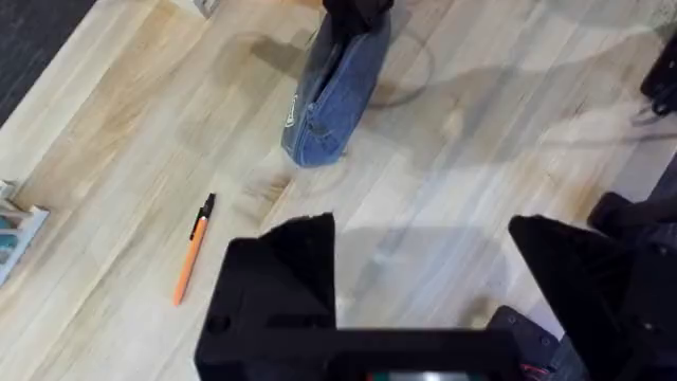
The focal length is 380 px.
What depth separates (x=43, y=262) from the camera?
0.51 metres

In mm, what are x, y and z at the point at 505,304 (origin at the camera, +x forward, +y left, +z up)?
(436, -192, -124)

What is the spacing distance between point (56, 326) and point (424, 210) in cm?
49.3

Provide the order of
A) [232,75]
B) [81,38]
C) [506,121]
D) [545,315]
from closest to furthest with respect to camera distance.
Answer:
[545,315] < [506,121] < [232,75] < [81,38]

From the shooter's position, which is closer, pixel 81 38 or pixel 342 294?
pixel 342 294

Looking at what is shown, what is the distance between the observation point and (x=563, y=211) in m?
0.44

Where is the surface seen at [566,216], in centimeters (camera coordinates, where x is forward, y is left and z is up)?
(44.2, -26.5, -2.5)

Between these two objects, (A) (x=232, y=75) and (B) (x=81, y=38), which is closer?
(A) (x=232, y=75)

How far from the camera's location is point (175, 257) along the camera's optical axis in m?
0.49

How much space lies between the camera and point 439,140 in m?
0.47

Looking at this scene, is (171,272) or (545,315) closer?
(545,315)

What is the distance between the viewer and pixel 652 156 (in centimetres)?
44.1

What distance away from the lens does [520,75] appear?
18.65 inches

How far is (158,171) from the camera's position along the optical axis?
0.51m

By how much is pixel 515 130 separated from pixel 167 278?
0.47 m

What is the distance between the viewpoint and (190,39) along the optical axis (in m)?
0.54

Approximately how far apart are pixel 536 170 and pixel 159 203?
47.4 cm

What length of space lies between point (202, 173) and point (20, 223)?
0.817ft

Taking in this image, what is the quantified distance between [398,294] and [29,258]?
1.610 feet

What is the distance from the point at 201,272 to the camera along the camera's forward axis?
485mm

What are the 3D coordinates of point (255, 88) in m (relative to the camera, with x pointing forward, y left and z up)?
(0.515, 0.107, 0.142)

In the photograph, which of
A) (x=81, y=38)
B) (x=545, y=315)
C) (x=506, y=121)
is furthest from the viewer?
(x=81, y=38)

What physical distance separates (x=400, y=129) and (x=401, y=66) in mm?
85
